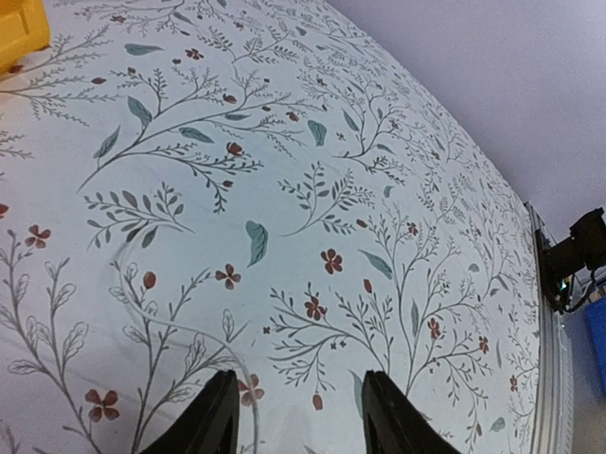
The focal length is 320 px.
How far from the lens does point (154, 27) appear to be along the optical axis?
9.01 inches

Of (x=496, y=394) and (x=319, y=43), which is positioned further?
(x=319, y=43)

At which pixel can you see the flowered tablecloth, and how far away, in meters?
(312, 189), 0.220 meters

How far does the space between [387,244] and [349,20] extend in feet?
2.064

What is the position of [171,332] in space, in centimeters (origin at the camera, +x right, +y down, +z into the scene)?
(-5.4, 4.6, 12.3)

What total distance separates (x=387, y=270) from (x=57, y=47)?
0.288 m

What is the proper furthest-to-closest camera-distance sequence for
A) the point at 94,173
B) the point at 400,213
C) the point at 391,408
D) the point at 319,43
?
the point at 319,43
the point at 400,213
the point at 94,173
the point at 391,408

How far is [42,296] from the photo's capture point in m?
0.099

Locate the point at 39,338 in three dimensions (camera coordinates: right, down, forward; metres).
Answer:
(-0.100, 0.045, 0.091)

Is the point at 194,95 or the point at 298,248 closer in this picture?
the point at 298,248

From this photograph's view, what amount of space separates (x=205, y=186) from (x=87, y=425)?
0.132 meters

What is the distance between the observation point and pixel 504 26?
47.7 cm

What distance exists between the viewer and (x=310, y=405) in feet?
0.449

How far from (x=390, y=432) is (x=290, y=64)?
32.8cm

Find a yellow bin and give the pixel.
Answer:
(19, 32)

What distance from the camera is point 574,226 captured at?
409mm

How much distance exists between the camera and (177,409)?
0.352 ft

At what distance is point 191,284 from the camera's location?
14.0 centimetres

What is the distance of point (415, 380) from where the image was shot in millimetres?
177
